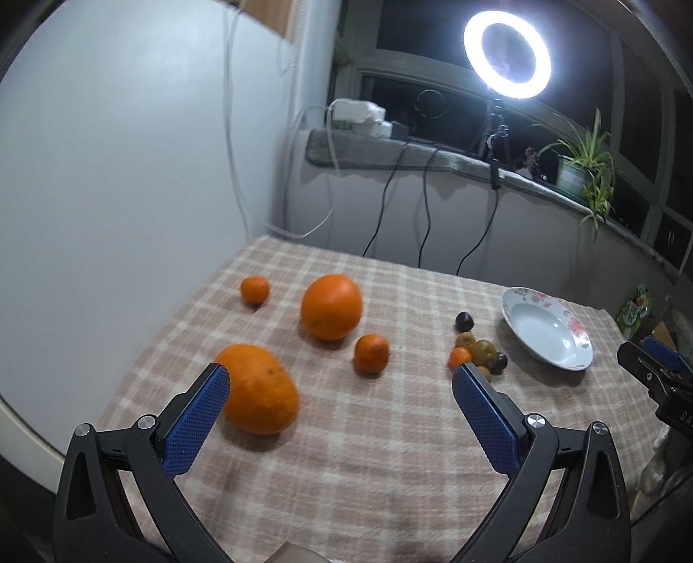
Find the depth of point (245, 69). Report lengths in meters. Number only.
0.274
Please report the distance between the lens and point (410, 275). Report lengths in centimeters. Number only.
41.9
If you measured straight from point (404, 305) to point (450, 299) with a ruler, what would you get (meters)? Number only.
0.083
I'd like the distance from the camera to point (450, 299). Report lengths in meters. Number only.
0.378
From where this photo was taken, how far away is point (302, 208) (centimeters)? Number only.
60.9
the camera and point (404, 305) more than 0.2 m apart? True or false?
true
